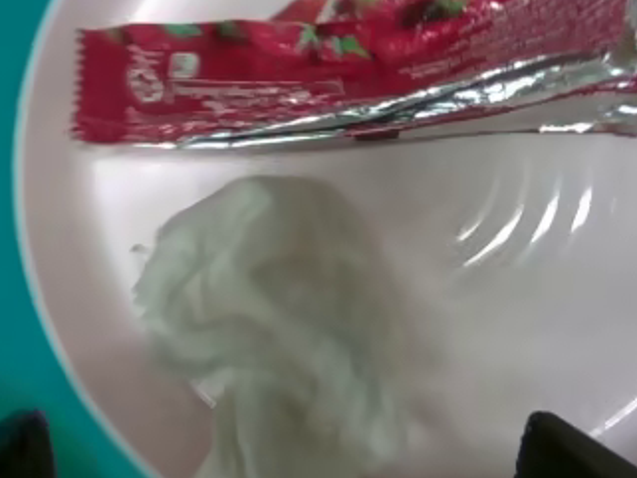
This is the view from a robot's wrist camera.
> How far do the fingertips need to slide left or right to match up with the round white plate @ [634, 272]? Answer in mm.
right 79
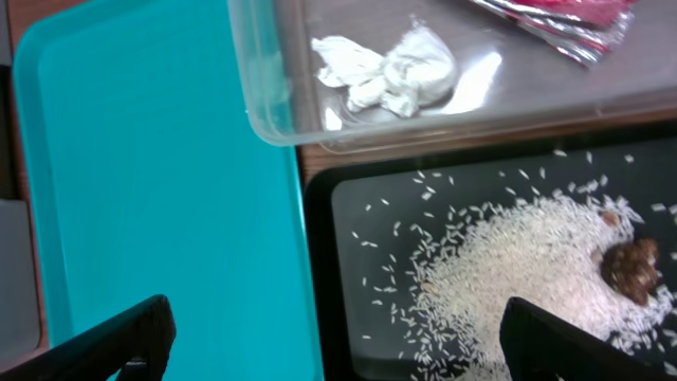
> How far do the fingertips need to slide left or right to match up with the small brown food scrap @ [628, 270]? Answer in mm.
right 180
